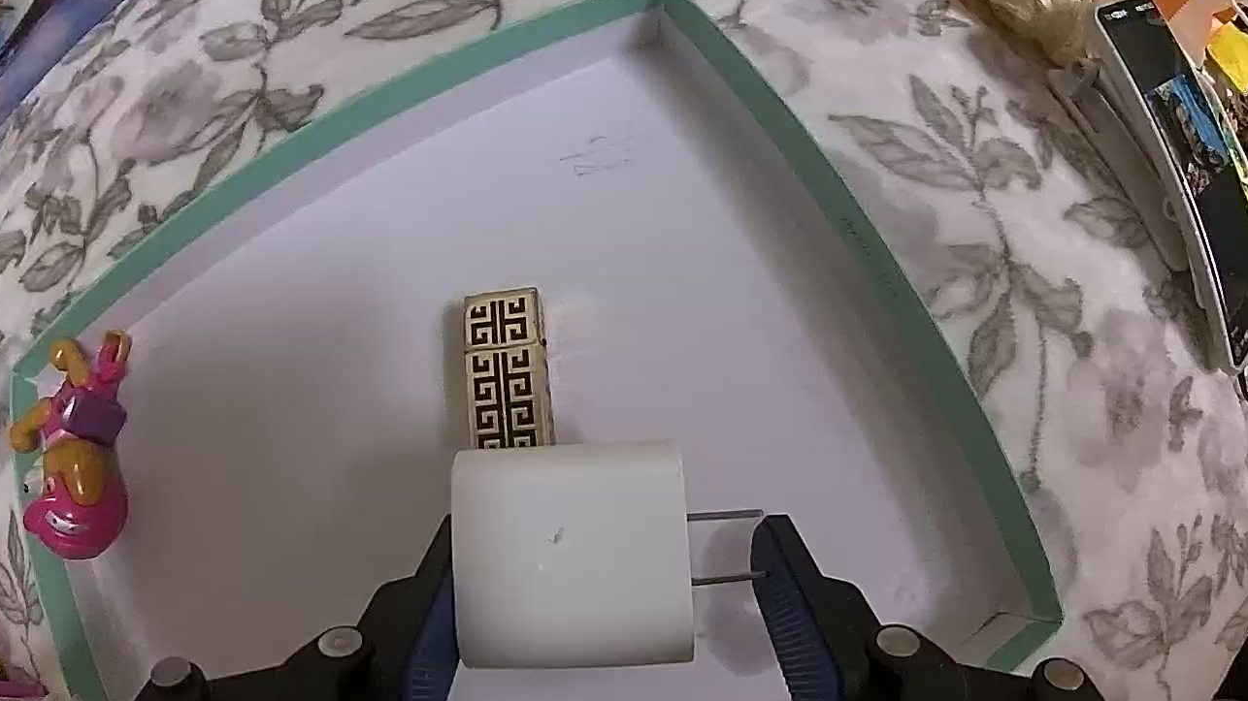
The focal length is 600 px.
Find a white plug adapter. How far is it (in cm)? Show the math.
Pixel: (572, 553)
Edge pixels: (451, 560), (689, 552)
Size in pixels = √((689 − 451)² + (560 − 552)²) = 238 px
Physical size ≈ 4.1 cm
Distance = focal length × physical size ÷ size in pixels = 600 × 4.1 ÷ 238 = 10.3 cm
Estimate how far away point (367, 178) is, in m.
0.183
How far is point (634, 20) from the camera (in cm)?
17.7
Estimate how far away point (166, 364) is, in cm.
17.2
